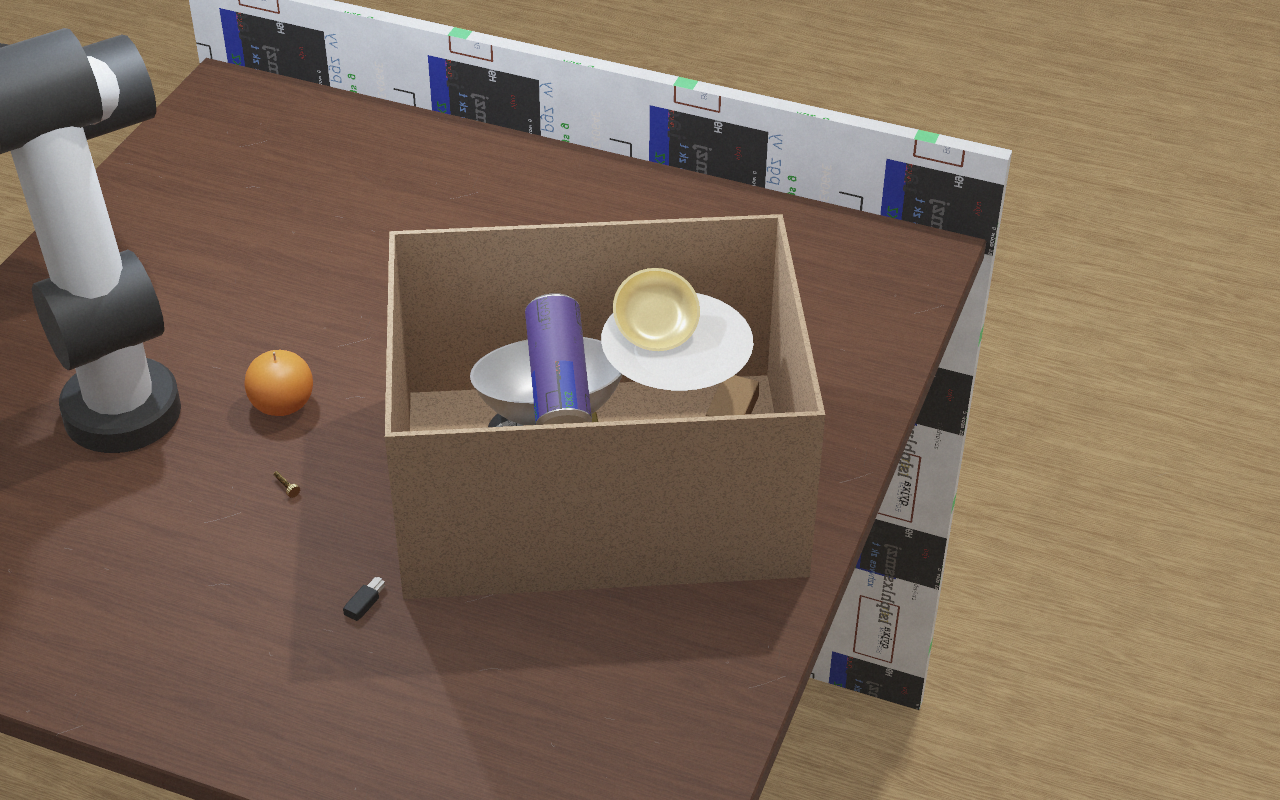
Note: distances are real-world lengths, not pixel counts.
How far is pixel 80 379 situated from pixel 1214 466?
2010 millimetres

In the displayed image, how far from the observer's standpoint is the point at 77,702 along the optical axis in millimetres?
1843

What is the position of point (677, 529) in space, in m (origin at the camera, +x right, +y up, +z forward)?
(0.036, -0.124, 1.902)

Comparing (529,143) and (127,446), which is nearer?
(127,446)

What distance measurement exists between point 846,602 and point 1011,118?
5.146 feet

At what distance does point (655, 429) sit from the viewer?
5.936 feet

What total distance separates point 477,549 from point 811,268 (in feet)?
2.046

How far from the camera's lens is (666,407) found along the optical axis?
2.137 metres

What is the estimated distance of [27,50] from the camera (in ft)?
6.132

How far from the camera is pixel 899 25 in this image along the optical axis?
4.339m

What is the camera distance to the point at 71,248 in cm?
195.0

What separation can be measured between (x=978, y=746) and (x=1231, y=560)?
584 millimetres

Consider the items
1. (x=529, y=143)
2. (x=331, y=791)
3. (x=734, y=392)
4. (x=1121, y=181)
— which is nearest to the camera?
(x=331, y=791)

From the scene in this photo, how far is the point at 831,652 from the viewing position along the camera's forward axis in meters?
2.946

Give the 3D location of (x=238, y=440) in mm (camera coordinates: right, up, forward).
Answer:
(-424, -43, 2100)

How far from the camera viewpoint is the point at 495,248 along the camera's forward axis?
2.027 m

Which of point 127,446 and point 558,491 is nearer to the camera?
point 558,491

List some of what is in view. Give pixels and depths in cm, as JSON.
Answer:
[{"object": "plug", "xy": [363, 599], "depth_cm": 192.2}, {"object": "can", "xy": [557, 360], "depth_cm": 186.9}]
